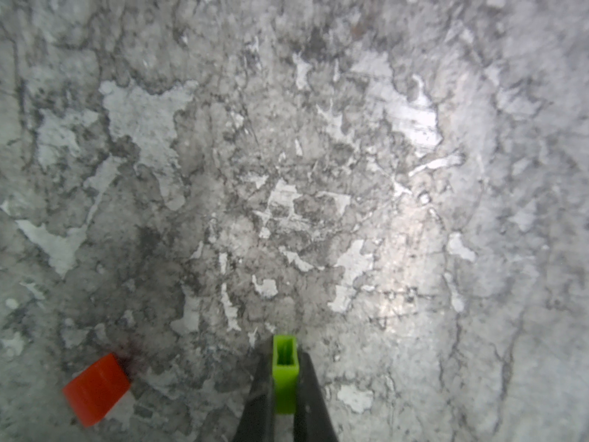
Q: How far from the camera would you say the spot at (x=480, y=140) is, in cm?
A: Maybe 8.7 centimetres.
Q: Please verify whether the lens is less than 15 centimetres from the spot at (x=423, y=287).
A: yes
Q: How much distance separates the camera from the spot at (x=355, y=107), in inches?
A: Looks like 3.4 inches.
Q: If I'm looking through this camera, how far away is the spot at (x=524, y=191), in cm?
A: Maybe 8.9 centimetres.
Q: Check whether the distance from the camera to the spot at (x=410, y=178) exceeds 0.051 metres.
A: yes
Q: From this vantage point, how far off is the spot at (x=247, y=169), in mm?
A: Estimated at 87 millimetres.
